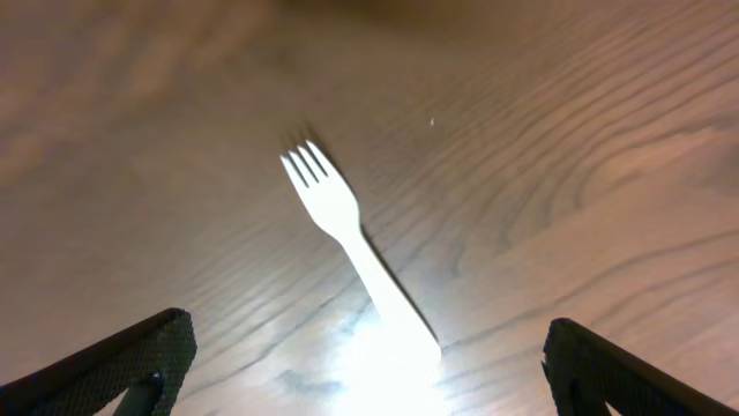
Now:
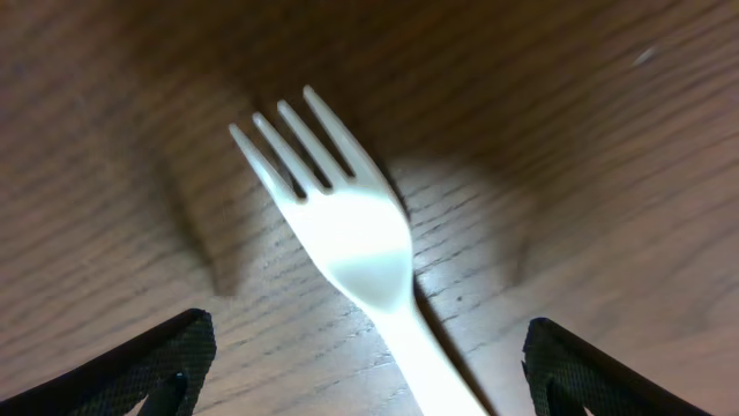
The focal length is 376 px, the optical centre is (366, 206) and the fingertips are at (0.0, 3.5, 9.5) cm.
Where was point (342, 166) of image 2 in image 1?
[323, 171]
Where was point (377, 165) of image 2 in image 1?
[338, 171]
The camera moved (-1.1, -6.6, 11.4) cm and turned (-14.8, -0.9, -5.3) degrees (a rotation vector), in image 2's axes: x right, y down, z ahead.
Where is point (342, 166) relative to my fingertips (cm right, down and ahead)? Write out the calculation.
Match in image 1: (323, 171)
Lens distortion: small
Corrected for the turn = (323, 171) rotated by (14.8, 0.9, 5.3) degrees = (335, 65)
Disparity in y = 65 - 166 = -101 px
Pixels from centre = 65 - 206 = -141 px
Depth = (focal length * move down - pixels from centre * move ahead) / disparity = (376 * (-6.6) - (-141) * 11.4) / (-101) = (-2481.6 - (-1607.4)) / (-101) = -874.2 / (-101) = 8.7 cm
Right of the camera = (x - centre x) * depth / focal length = (342 - 366) * 8.7 / 376 = -0.6 cm
Down from the camera = (y - centre y) * depth / focal length = (166 - 206) * 8.7 / 376 = -0.9 cm
From the fingertips = (right, down, depth) - fingertips = (-0.6, -0.9, 8.7) - (0.0, 3.5, 9.5) = (-0.6, -4.4, -0.8) cm
Would the fingertips close on that exact spot? no
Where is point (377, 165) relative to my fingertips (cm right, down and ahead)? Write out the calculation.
Match in image 1: (338, 171)
Lens distortion: small
Corrected for the turn = (338, 171) rotated by (14.8, 0.9, 5.3) degrees = (351, 66)
Disparity in y = 66 - 165 = -99 px
Pixels from centre = 66 - 206 = -140 px
Depth = (focal length * move down - pixels from centre * move ahead) / disparity = (376 * (-6.6) - (-140) * 11.4) / (-99) = (-2481.6 - (-1596)) / (-99) = -885.6 / (-99) = 8.9 cm
Right of the camera = (x - centre x) * depth / focal length = (377 - 366) * 8.9 / 376 = 0.3 cm
Down from the camera = (y - centre y) * depth / focal length = (165 - 206) * 8.9 / 376 = -1.0 cm
From the fingertips = (right, down, depth) - fingertips = (0.3, -1.0, 8.9) - (0.0, 3.5, 9.5) = (0.3, -4.5, -0.6) cm
Would the fingertips close on that exact spot? no
